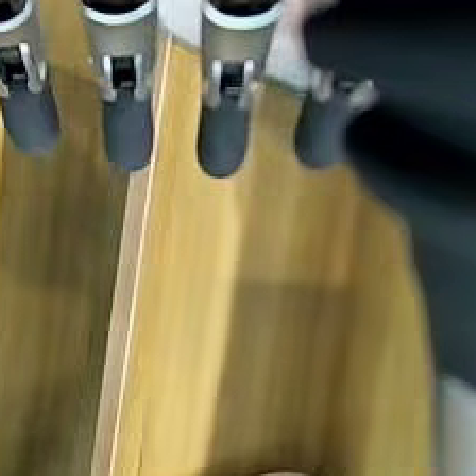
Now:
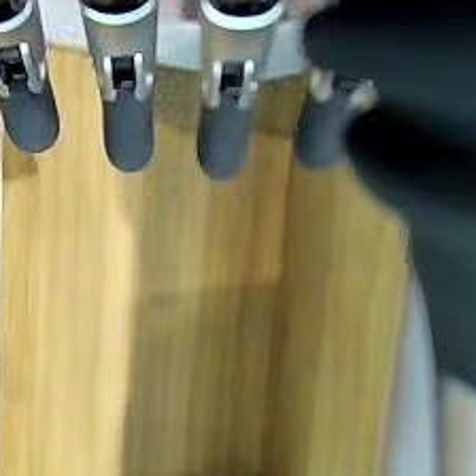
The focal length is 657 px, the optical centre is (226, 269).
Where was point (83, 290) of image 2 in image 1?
[194, 262]
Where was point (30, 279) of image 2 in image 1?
[158, 245]
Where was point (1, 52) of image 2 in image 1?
on the gripper
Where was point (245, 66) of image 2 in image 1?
on the gripper
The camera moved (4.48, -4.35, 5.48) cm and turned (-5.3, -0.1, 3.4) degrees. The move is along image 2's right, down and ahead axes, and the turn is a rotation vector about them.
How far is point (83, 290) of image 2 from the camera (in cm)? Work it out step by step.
Match in image 1: (194, 262)
Lens distortion: small
Corrected for the turn = (194, 262) rotated by (5.3, 0.1, -3.4) degrees = (193, 203)
Shift in x = 193 − 83 = 110 px
Pixels from centre = 193 − 226 = -33 px
Depth = (focal length × move right − pixels from centre × move ahead) / shift = (657 × 4.48 − (-33) × 5.48) / 110 = (2943.36 − (-180.84)) / 110 = 3124.2 / 110 = 28.4 cm
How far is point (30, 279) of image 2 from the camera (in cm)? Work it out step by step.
Match in image 1: (158, 245)
Lens distortion: small
Corrected for the turn = (158, 245) rotated by (5.3, 0.1, -3.4) degrees = (156, 188)
Shift in x = 156 − 30 = 126 px
Pixels from centre = 156 − 226 = -70 px
Depth = (focal length × move right − pixels from centre × move ahead) / shift = (657 × 4.48 − (-70) × 5.48) / 126 = (2943.36 − (-383.6)) / 126 = 3326.96 / 126 = 26.4 cm
